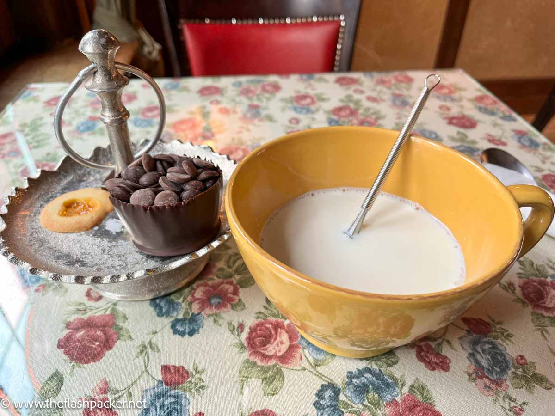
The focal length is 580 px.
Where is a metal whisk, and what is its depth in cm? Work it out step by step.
Pixel: (393, 155)
Opposite edges: (349, 236), (436, 74)
Size in the image = sqrt((436 - 349)^2 + (236 - 74)^2) = 184 px
Real size ≈ 10.7 cm
Distance from the camera = focal length * real size / size in the image = 580 * 10.7 / 184 = 33.7 cm
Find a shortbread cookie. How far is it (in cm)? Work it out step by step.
Pixel: (77, 211)
Opposite edges: (40, 221), (109, 200)
Size in the image = sqrt((109 - 40)^2 + (221 - 200)^2) = 72 px
Real size ≈ 4.7 cm
Distance from the camera = focal length * real size / size in the image = 580 * 4.7 / 72 = 37.9 cm
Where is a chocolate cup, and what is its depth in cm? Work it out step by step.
Pixel: (173, 223)
Opposite edges: (127, 230), (218, 216)
Size in the image = sqrt((218 - 127)^2 + (230 - 216)^2) = 92 px
Real size ≈ 5.2 cm
Distance from the camera = focal length * real size / size in the image = 580 * 5.2 / 92 = 32.8 cm
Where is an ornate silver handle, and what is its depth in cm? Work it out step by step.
Pixel: (108, 98)
Opposite edges: (98, 30), (117, 170)
Size in the image = sqrt((117 - 98)^2 + (170 - 30)^2) = 141 px
Real size ≈ 8.5 cm
Distance from the camera = focal length * real size / size in the image = 580 * 8.5 / 141 = 35.0 cm
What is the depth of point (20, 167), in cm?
46.1
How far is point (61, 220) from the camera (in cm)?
36.6
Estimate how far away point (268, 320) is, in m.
0.33
